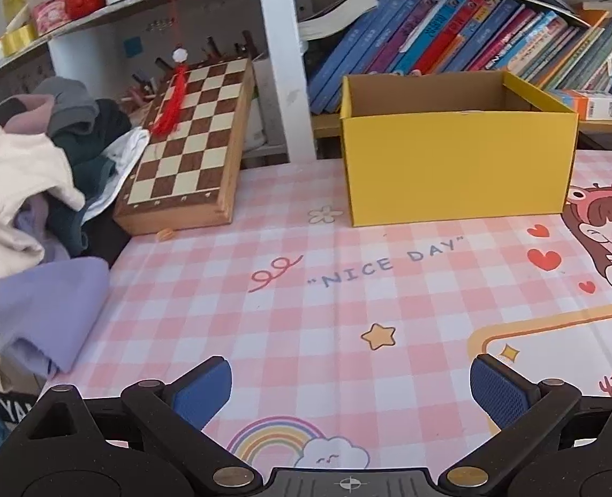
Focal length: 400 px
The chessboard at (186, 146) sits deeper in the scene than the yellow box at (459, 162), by 122 millimetres.
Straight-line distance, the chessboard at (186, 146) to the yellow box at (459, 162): 324 millimetres.
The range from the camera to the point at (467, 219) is 394 millimetres.
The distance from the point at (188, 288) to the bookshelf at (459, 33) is 525 millimetres.
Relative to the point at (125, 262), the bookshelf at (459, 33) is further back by 86 millimetres.
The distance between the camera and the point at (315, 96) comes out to 607 millimetres.
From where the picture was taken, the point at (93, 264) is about 342 millimetres away.
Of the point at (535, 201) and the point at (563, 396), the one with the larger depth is the point at (535, 201).
